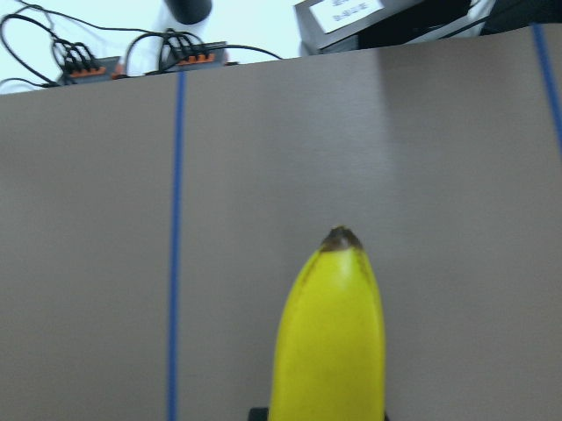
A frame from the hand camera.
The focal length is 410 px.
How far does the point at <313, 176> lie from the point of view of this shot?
435 mm.
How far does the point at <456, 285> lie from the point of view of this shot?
370 mm.
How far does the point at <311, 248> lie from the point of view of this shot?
414 mm.
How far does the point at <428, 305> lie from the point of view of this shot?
371 mm.
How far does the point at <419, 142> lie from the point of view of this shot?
415 mm.
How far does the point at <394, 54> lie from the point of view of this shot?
448 mm.
